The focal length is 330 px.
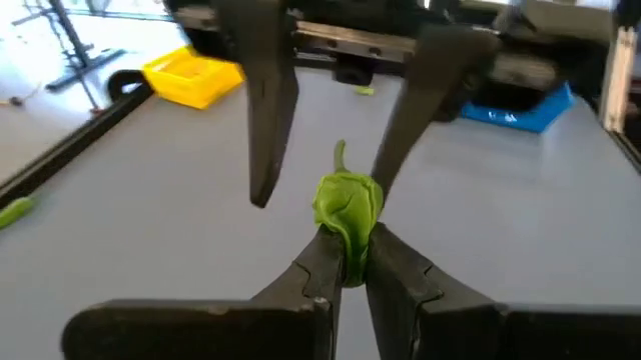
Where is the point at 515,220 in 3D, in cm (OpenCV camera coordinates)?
(20.7, 4.0, 34.8)

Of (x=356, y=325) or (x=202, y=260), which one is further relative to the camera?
(x=202, y=260)

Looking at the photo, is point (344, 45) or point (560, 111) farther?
point (560, 111)

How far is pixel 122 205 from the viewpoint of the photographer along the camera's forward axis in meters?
0.36

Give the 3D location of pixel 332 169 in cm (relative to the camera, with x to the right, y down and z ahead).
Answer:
(1.1, -1.7, 40.4)

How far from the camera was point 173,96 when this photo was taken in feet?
1.65

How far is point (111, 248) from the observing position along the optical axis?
1.031 ft

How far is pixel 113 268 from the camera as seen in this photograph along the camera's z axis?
299 millimetres

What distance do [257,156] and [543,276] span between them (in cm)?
30.4

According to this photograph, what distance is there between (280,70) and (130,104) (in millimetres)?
471

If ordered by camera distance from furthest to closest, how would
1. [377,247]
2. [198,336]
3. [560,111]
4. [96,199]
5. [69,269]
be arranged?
1. [560,111]
2. [96,199]
3. [69,269]
4. [377,247]
5. [198,336]

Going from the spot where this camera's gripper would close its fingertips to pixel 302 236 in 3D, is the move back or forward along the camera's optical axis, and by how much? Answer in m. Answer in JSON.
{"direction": "forward", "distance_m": 0.219}

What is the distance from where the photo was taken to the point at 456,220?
13.65 inches

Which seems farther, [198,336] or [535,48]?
[535,48]

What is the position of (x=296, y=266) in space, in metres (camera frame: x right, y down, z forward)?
(-0.006, 0.019, 0.073)

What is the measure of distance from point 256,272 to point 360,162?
0.19 metres

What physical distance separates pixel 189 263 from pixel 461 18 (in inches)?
33.12

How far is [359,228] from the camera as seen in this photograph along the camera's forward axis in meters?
0.10

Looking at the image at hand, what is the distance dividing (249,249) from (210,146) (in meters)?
0.18

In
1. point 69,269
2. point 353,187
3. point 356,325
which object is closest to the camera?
point 353,187

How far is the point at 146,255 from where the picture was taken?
309 millimetres

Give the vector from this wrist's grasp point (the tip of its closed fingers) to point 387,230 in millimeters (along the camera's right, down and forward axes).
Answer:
(9, -5, -12)

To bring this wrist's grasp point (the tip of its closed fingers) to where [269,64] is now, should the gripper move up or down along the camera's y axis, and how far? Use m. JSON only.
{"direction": "up", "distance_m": 0.065}

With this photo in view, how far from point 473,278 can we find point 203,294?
242mm

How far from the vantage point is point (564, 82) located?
5.16 inches

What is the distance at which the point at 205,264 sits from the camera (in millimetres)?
303

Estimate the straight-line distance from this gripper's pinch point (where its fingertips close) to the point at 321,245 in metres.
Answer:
0.03
